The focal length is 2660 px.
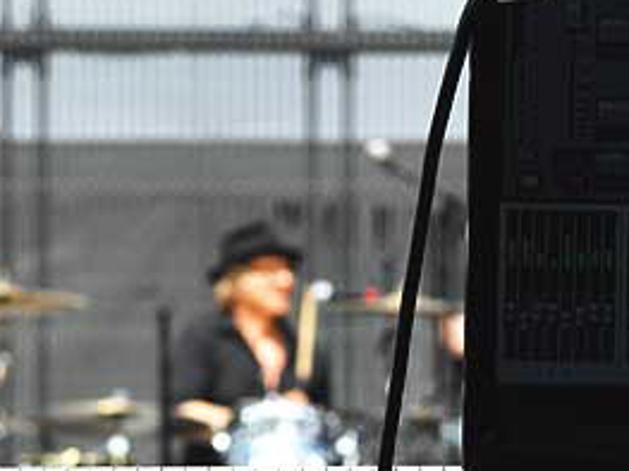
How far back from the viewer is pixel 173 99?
1211cm

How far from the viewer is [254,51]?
12.0 meters

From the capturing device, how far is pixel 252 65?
12053 mm

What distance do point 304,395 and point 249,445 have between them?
924mm

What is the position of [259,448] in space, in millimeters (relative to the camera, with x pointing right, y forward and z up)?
(-166, 8003, -641)

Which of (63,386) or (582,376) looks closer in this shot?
(582,376)

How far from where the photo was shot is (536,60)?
1.44 meters

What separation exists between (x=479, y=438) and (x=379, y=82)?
1069 cm

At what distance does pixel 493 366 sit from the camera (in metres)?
1.44

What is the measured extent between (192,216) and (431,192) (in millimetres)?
10615

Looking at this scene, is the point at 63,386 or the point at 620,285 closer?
the point at 620,285

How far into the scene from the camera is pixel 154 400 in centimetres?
1207

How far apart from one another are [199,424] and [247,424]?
0.64 m

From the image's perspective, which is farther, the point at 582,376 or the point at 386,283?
the point at 386,283

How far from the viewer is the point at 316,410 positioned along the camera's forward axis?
8.72m

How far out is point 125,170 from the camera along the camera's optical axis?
12131mm

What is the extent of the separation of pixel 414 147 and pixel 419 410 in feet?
7.54

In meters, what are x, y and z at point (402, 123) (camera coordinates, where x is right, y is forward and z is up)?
(0.40, 12.11, 0.51)

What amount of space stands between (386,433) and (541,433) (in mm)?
86

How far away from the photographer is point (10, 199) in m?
12.2

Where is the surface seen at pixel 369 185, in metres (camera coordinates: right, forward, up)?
(0.25, 12.04, 0.23)
